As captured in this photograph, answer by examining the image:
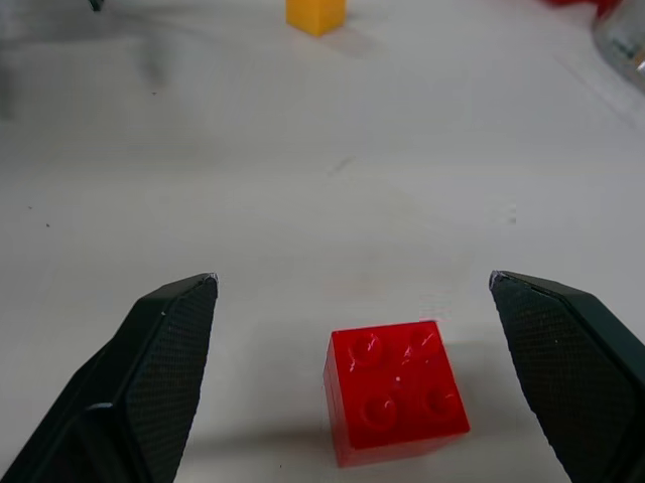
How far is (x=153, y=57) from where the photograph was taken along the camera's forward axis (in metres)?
0.237

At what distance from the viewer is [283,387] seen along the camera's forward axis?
126 mm

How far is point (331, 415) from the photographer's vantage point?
0.397ft

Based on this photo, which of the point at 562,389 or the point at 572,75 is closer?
the point at 562,389

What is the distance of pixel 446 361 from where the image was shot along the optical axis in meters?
0.108

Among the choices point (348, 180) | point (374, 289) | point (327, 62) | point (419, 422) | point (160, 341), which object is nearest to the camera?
point (160, 341)

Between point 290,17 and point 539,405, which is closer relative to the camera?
point 539,405

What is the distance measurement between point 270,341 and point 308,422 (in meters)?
0.028

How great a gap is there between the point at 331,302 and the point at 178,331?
0.080m

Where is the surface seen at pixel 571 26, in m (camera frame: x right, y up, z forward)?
(0.205, 0.174, 0.321)

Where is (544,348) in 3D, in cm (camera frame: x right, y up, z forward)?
(4.6, -2.2, 8.0)

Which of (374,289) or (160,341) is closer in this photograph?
(160,341)

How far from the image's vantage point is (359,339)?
0.363 ft

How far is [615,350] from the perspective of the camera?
6.3 cm

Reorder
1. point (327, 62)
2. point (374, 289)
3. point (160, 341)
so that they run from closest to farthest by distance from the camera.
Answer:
point (160, 341) < point (374, 289) < point (327, 62)

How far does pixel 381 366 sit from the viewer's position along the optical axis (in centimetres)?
10.7

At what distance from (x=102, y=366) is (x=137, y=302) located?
0.016m

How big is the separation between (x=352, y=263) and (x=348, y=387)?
0.215 feet

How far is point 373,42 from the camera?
0.273m

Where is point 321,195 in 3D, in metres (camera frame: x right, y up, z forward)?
(0.002, 0.021, 0.183)

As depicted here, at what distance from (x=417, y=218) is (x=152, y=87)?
0.162m

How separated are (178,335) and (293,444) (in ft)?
0.207

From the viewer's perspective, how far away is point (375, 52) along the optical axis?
26.6 cm
